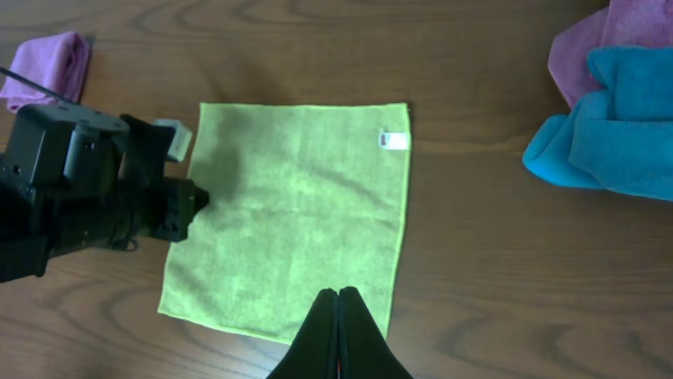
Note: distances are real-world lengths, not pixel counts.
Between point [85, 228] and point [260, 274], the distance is 7.7 inches.
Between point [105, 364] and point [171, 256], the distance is 6.4 inches.
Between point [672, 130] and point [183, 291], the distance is 21.9 inches.
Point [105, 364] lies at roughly 17.4 inches from the camera.
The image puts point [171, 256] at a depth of 18.0 inches.
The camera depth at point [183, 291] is 17.4 inches.
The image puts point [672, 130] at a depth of 12.2 inches.
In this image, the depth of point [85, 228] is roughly 11.2 inches.
